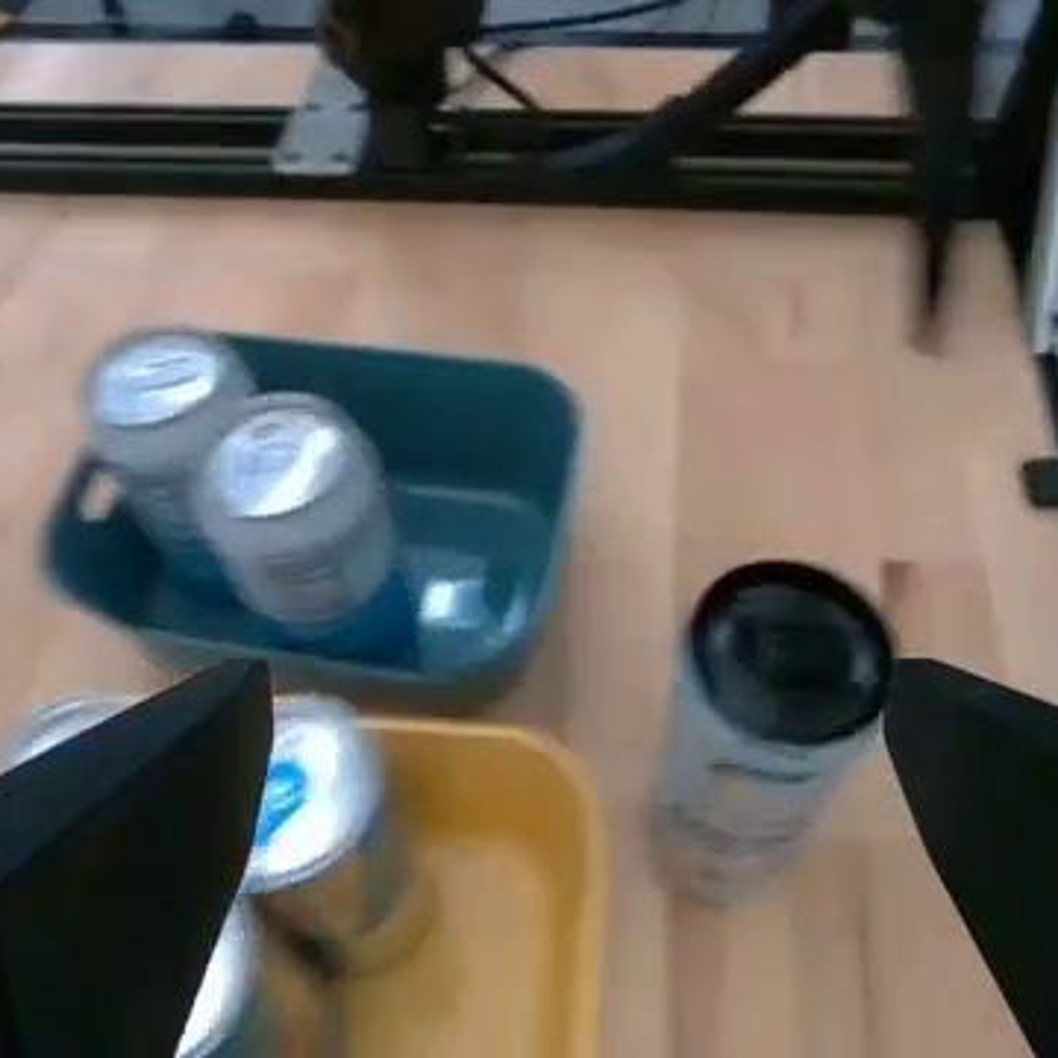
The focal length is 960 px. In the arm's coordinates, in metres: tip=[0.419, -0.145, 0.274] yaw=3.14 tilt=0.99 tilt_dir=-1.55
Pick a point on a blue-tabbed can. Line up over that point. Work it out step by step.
Blue-tabbed can: pixel (289, 489)
Where the gripper would land: (577, 1021)
Gap right in the image ~ -0.092 m
Gap up in the image ~ 0.157 m
Image right, in the arm's axes = (cos(yaw), sin(yaw)) = (cos(3.14), sin(3.14)) = (-1.000, 0.002)
Image up, in the arm's axes = (-sin(yaw), cos(yaw)) = (-0.002, -1.000)
Move = gap right * image right + gap up * image up = -0.092 * (-1.000, 0.002) + 0.157 * (-0.002, -1.000) = (0.092, -0.157) m
Goal = tip + move = (0.419, -0.145) + (0.092, -0.157) = (0.511, -0.302) m
Length of the move = sqrt(0.092**2 + (-0.157)**2) = 0.182 m
Lined up before moving (within 0.02 m)? 0.182 >= 0.02, so no
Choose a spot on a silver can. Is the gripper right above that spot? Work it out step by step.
Silver can: pixel (166, 383)
Where the gripper would land: (577, 1021)
Gap right in the image ~ -0.146 m
Gap up in the image ~ 0.210 m
Image right, in the arm's axes = (cos(yaw), sin(yaw)) = (cos(3.14), sin(3.14)) = (-1.000, 0.002)
Image up, in the arm's axes = (-sin(yaw), cos(yaw)) = (-0.002, -1.000)
Move = gap right * image right + gap up * image up = -0.146 * (-1.000, 0.002) + 0.210 * (-0.002, -1.000) = (0.146, -0.210) m
Goal = tip + move = (0.419, -0.145) + (0.146, -0.210) = (0.565, -0.355) m
Length of the move = sqrt(0.146**2 + (-0.210)**2) = 0.256 m
Lined up (within 0.02 m)? 0.256 >= 0.02, so no
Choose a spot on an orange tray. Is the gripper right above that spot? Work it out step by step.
Orange tray: pixel (492, 994)
Where the gripper would land: (577, 1021)
Gap right in the image ~ -0.029 m
Gap up in the image ~ 0.021 m
Image right, in the arm's axes = (cos(yaw), sin(yaw)) = (cos(3.14), sin(3.14)) = (-1.000, 0.002)
Image up, in the arm's axes = (-sin(yaw), cos(yaw)) = (-0.002, -1.000)
Move = gap right * image right + gap up * image up = -0.029 * (-1.000, 0.002) + 0.021 * (-0.002, -1.000) = (0.029, -0.021) m
Goal = tip + move = (0.419, -0.145) + (0.029, -0.021) = (0.448, -0.166) m
Length of the move = sqrt(0.029**2 + (-0.021)**2) = 0.036 m
Lined up (within 0.02 m)? 0.036 >= 0.02, so no
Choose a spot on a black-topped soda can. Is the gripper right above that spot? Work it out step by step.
Black-topped soda can: pixel (786, 656)
Where the gripper would land: (577, 1021)
Gap right in the image ~ 0.056 m
Gap up in the image ~ 0.072 m
Image right, in the arm's axes = (cos(yaw), sin(yaw)) = (cos(3.14), sin(3.14)) = (-1.000, 0.002)
Image up, in the arm's axes = (-sin(yaw), cos(yaw)) = (-0.002, -1.000)
Move = gap right * image right + gap up * image up = 0.056 * (-1.000, 0.002) + 0.072 * (-0.002, -1.000) = (-0.056, -0.072) m
Goal = tip + move = (0.419, -0.145) + (-0.056, -0.072) = (0.363, -0.217) m
Length of the move = sqrt((-0.056)**2 + (-0.072)**2) = 0.091 m
Lined up (within 0.02 m)? 0.091 >= 0.02, so no
